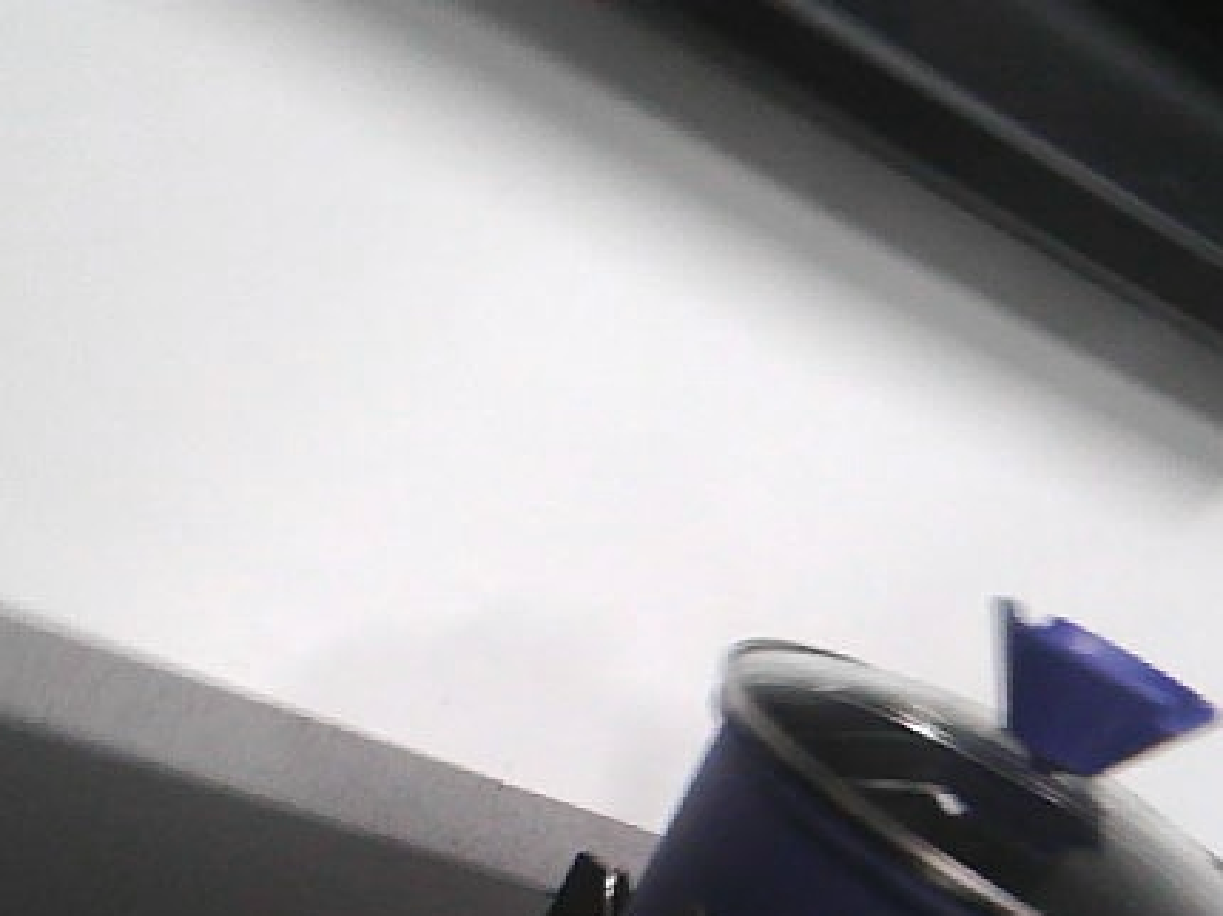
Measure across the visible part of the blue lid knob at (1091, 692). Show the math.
True size ≈ 3.5 cm
Edge pixels: (1052, 766), (1117, 645)
Size in pixels = √((1117 - 1052)² + (766 - 645)²) = 137 px
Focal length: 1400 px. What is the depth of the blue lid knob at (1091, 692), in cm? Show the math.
Distance = focal length × true size / size in pixels = 1400 × 3.5 / 137 = 35.8 cm
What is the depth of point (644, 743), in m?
0.638
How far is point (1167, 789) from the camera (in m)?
0.701
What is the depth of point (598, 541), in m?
0.598
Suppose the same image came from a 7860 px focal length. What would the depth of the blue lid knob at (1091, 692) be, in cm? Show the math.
Distance = focal length × true size / size in pixels = 7860 × 3.5 / 137 = 200.8 cm
